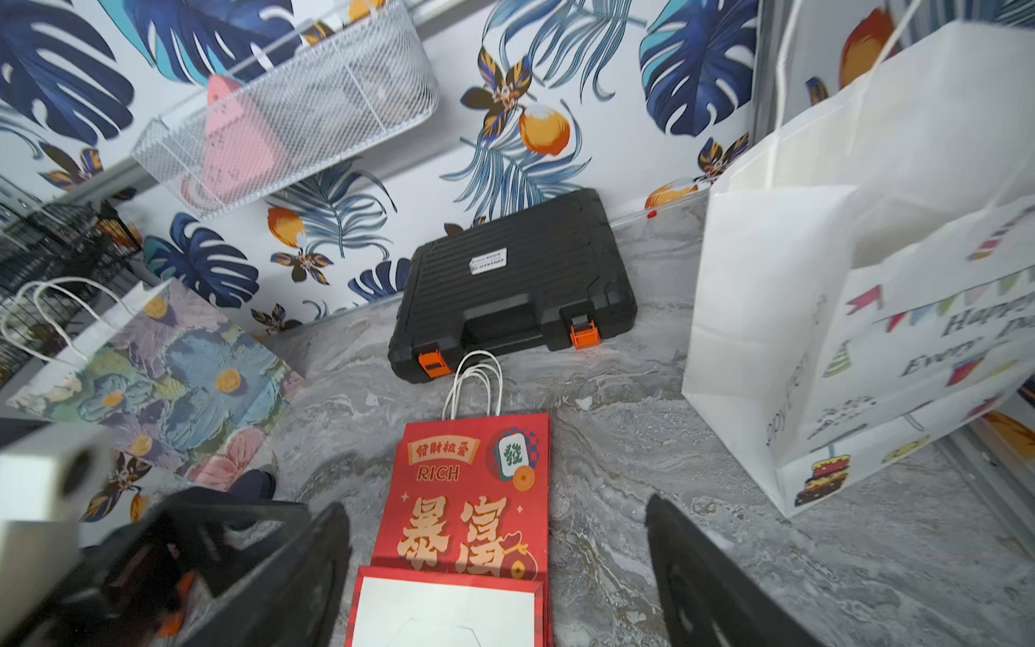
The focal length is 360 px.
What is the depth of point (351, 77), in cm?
46.8
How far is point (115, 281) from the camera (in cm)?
68.7
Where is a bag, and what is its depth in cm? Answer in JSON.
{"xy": [864, 308], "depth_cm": 18.3}
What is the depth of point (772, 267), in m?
0.244
